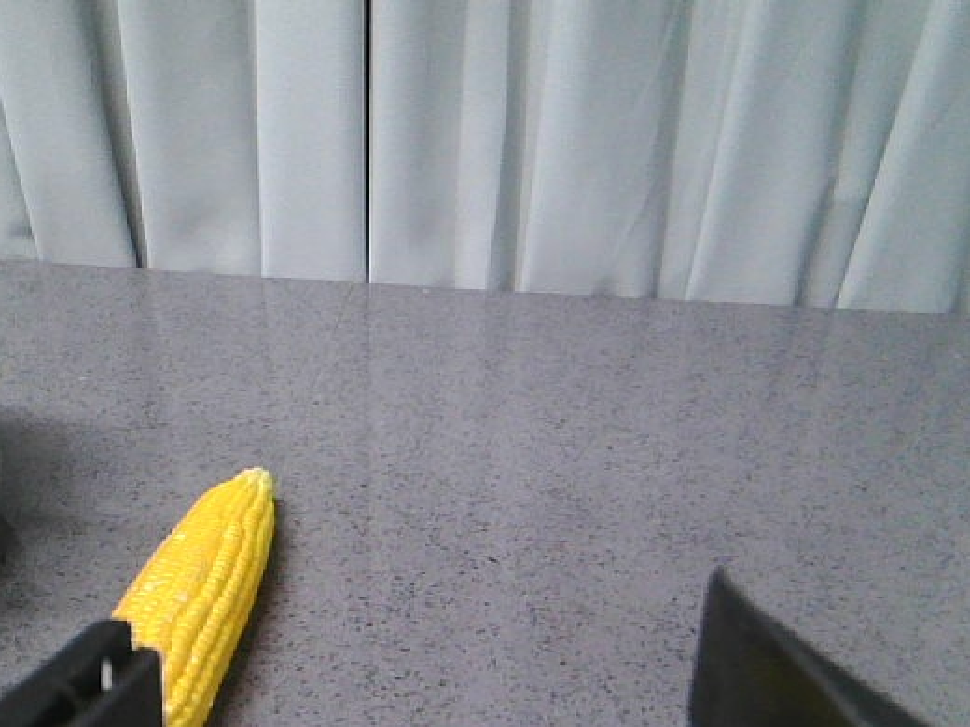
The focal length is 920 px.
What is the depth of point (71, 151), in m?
0.732
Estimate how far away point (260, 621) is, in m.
0.424
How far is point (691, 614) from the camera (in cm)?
43.5
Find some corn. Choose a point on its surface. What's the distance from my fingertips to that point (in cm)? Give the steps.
Where the fingertips would meet: pixel (427, 677), depth ≈ 11.7 cm
Corn: pixel (189, 604), depth ≈ 36.7 cm
Forward = object depth - fingertip depth = 36.7 - 11.7 = 25.0 cm
Right of the fingertips ≈ -8.9 cm
Down from the fingertips ≈ 3.9 cm
Distance = √(forward² + right² + down²) = √(25.0² + (-8.9)² + 3.9²) = 26.8 cm
